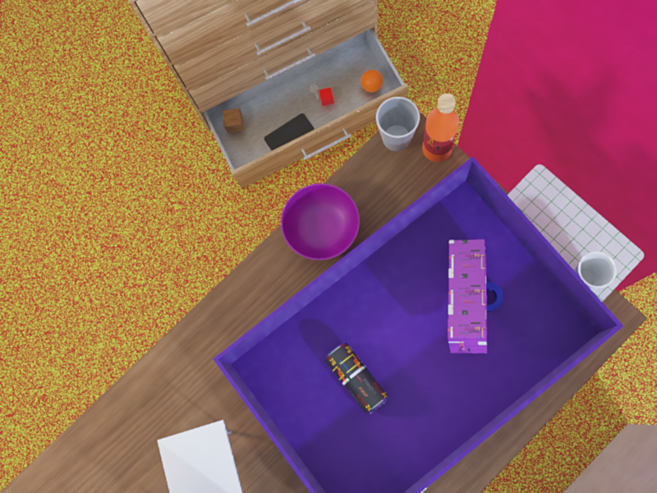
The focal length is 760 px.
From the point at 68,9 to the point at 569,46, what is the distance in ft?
6.110

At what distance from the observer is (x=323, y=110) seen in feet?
8.142

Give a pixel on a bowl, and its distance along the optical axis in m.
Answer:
(319,221), 1.514 m

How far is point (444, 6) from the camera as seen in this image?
2.547 m

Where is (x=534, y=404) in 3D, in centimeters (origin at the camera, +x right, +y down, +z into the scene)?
(38.3, 29.4, 141.2)

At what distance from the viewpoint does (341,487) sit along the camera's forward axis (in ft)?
4.595

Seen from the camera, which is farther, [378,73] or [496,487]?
[378,73]

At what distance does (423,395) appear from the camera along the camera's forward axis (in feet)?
4.681

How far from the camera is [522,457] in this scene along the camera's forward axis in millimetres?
2215

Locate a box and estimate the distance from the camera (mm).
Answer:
[467,297], 1354 mm

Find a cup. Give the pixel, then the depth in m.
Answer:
[596, 269], 1.427 m

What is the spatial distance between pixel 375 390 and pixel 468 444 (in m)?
0.188

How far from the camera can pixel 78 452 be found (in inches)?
57.12

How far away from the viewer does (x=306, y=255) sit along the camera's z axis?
4.815ft

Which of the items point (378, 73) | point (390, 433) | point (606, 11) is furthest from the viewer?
point (378, 73)

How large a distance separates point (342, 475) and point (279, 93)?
145.3cm

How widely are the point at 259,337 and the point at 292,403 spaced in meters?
0.141

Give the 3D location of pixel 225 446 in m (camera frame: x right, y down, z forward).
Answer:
(-0.182, 0.352, 1.337)

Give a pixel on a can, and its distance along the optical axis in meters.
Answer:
(356, 377), 1.390 meters

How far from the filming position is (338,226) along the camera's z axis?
1.508 meters

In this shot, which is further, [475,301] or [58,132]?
[58,132]
